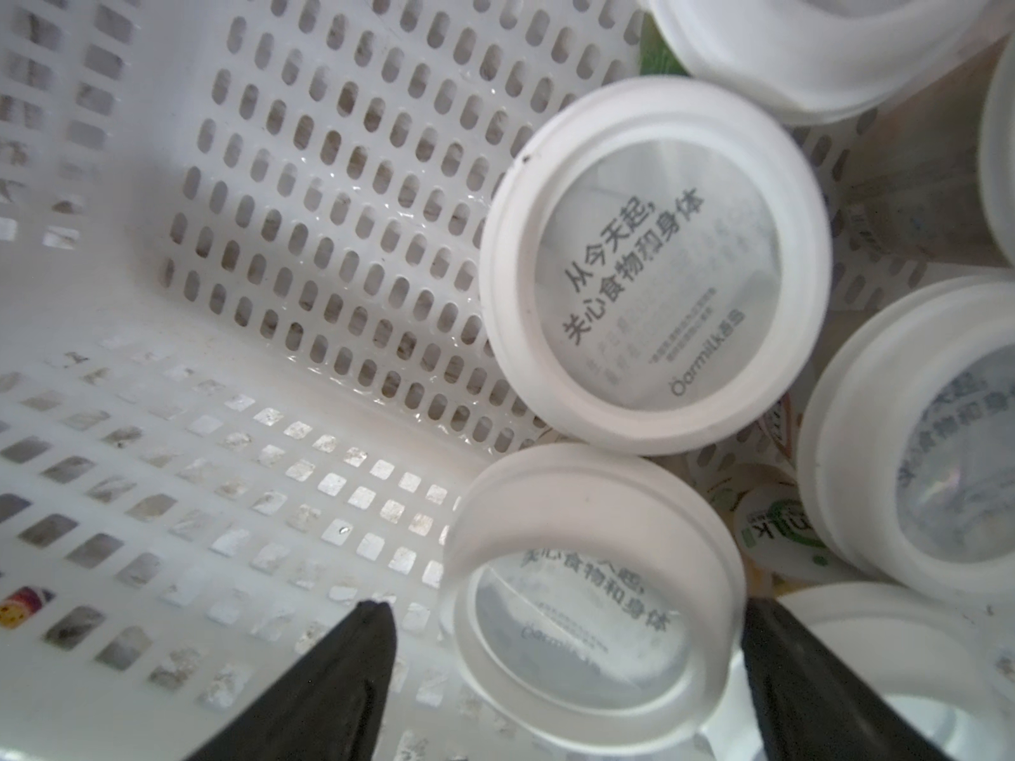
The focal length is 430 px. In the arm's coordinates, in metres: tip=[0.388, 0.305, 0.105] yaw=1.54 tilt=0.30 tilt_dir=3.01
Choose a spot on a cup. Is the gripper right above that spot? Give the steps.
Cup: pixel (589, 658)
Going straight down, the gripper lands at: (572, 619)
Error right in the image ≈ 0.003 m
Error up in the image ≈ -0.011 m
Image right, in the arm's axes = (cos(yaw), sin(yaw)) = (cos(1.54), sin(1.54)) = (0.031, 1.000)
Image up, in the arm's axes = (-sin(yaw), cos(yaw)) = (-1.000, 0.031)
Move = error right × image right + error up × image up = 0.003 × (0.031, 1.000) + (-0.011) × (-1.000, 0.031) = (0.011, 0.003) m
Target = tip + move = (0.388, 0.305) + (0.011, 0.003) = (0.399, 0.308) m
Distance to move = √(0.011² + 0.003²) = 0.011 m
Lined up (within 0.02 m)? 0.011 < 0.02, so yes
